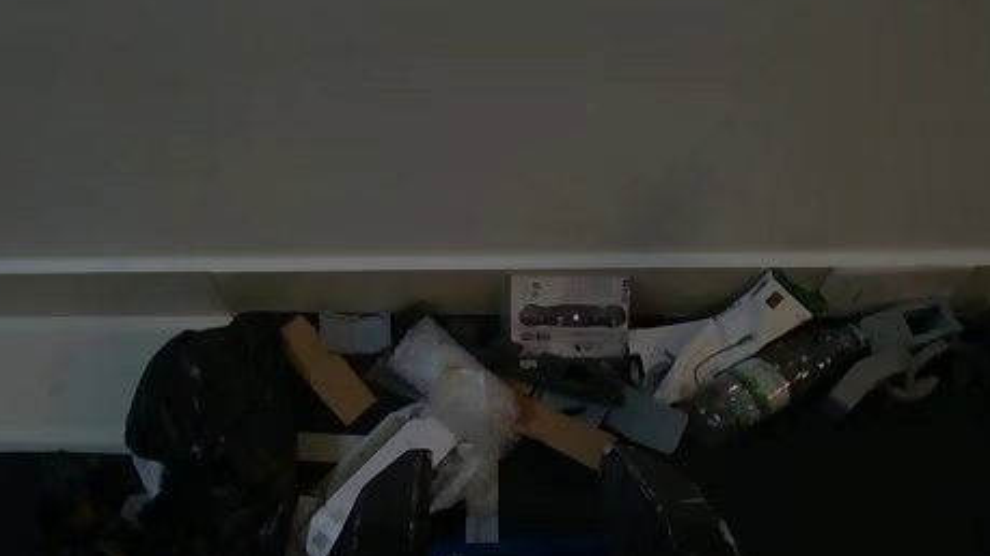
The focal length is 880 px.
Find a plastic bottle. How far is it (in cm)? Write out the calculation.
Pixel: (801, 360)
Edge pixels: (689, 427), (856, 329)
Apparent size = √((856 - 689)² + (427 - 329)²) = 194 px
Physical size ≈ 18.2 cm
Depth = focal length · physical size / apparent size = 880 · 18.2 / 194 = 82.6 cm
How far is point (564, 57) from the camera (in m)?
0.611
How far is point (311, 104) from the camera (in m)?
0.660
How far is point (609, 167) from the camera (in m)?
0.715
